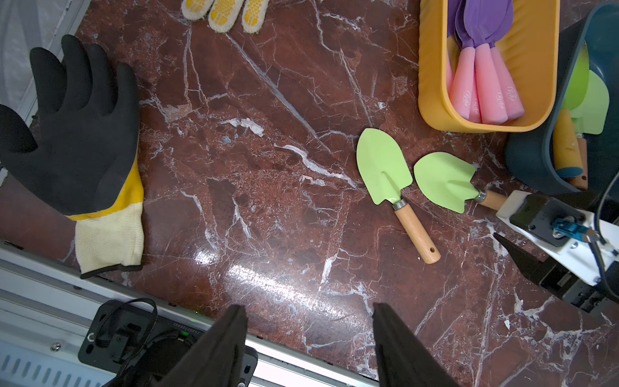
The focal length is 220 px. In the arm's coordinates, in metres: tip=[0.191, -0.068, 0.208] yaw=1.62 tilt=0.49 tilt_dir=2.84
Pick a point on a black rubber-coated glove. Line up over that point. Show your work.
Black rubber-coated glove: at (73, 127)
Going straight down, the gripper lands at: (281, 230)
Gap right in the image ~ -0.218 m
Gap up in the image ~ 0.114 m
Image right, in the arm's axes = (cos(yaw), sin(yaw)) = (cos(1.62), sin(1.62)) = (-0.049, 0.999)
Image up, in the arm's axes = (-sin(yaw), cos(yaw)) = (-0.999, -0.049)
Move = gap right * image right + gap up * image up = -0.218 * (-0.049, 0.999) + 0.114 * (-0.999, -0.049) = (-0.103, -0.223) m
Goal = tip + move = (0.191, -0.068) + (-0.103, -0.223) = (0.088, -0.291) m
Length of the move = sqrt((-0.103)**2 + (-0.223)**2) = 0.246 m
Lined up before the move (within 0.02 m)? 0.246 >= 0.02, so no
